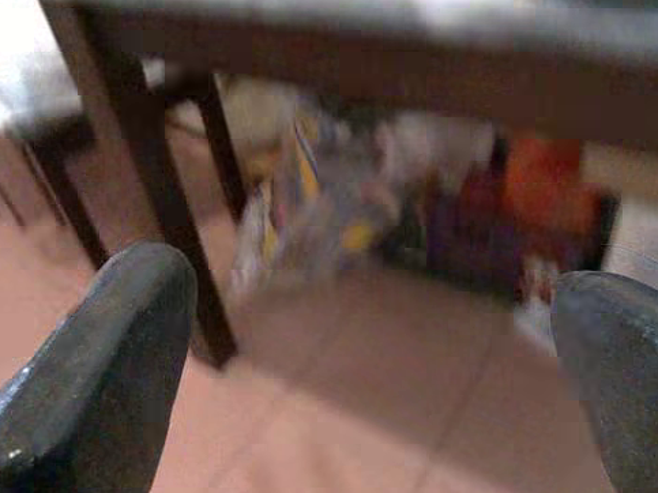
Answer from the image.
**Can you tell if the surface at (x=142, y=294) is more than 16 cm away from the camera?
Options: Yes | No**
No

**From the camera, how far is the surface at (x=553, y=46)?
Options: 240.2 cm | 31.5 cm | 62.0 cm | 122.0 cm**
31.5 cm

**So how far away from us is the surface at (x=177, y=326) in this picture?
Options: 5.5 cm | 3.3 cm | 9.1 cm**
9.1 cm

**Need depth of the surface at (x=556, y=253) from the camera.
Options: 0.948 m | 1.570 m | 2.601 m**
0.948 m

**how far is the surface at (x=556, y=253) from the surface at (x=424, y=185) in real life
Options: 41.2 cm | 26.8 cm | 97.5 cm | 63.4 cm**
26.8 cm

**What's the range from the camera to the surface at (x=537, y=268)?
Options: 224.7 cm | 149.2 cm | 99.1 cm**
99.1 cm

